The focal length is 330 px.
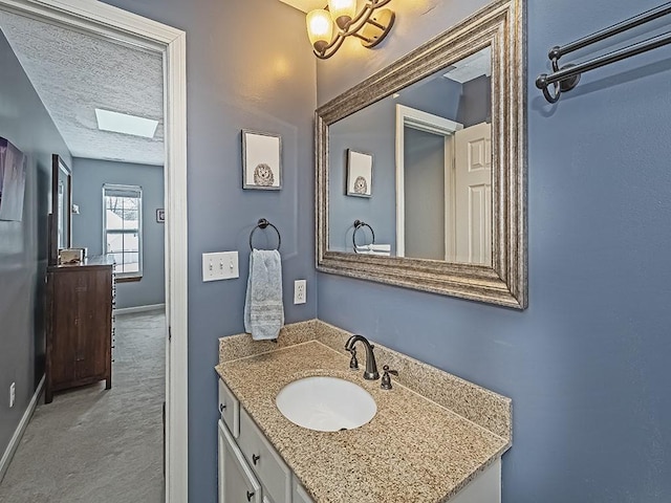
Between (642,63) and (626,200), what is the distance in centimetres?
28

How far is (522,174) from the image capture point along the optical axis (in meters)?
0.87

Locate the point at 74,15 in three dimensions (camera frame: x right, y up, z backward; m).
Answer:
(-0.92, 0.83, -1.17)

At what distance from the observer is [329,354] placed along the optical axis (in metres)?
1.55

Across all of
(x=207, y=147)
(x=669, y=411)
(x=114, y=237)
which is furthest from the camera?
(x=114, y=237)

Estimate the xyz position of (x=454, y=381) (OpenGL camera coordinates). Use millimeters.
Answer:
(378, -414, -1053)

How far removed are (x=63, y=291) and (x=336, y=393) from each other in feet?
8.81

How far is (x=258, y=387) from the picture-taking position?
122 centimetres

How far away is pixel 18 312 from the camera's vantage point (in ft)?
7.50

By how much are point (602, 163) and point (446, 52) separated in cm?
59

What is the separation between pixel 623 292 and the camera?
0.71m

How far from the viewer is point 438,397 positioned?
110 centimetres

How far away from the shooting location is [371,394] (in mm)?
1178

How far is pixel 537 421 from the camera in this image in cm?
86

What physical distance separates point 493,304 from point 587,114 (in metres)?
0.52

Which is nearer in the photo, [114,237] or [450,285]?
[450,285]

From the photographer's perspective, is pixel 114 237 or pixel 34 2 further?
pixel 114 237

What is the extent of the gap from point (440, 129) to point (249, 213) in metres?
0.90

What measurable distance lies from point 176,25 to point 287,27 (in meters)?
0.52

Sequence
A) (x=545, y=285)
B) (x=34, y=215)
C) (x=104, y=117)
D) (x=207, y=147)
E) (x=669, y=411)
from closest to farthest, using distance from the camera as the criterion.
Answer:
(x=669, y=411)
(x=545, y=285)
(x=207, y=147)
(x=34, y=215)
(x=104, y=117)

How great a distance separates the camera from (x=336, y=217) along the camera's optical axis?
5.27ft

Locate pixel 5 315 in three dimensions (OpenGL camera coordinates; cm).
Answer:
(-200, -39, -202)

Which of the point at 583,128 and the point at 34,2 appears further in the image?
the point at 34,2
